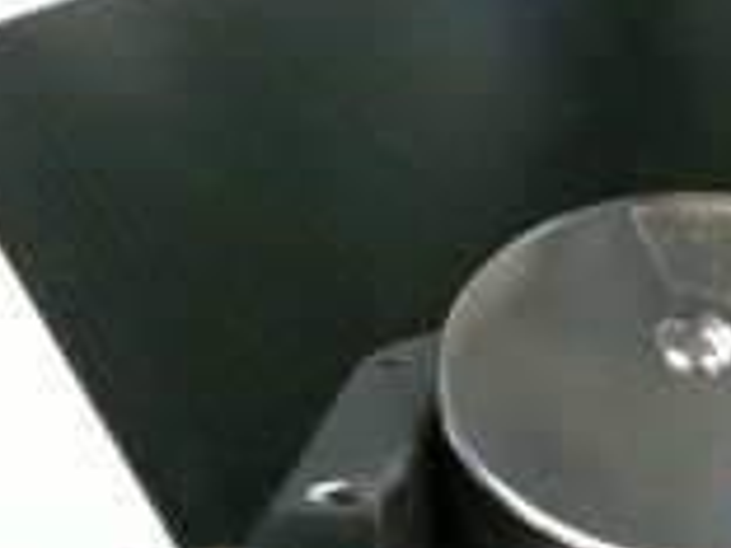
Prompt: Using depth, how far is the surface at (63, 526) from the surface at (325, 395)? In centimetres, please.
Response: 32 cm

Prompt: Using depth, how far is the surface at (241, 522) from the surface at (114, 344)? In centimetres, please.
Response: 6 cm

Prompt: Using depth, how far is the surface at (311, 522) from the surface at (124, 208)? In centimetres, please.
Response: 18 cm

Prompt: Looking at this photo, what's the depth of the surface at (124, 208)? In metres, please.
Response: 0.25 m

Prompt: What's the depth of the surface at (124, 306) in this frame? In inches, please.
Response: 9 in

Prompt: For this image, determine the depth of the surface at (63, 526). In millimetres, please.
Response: 467 mm

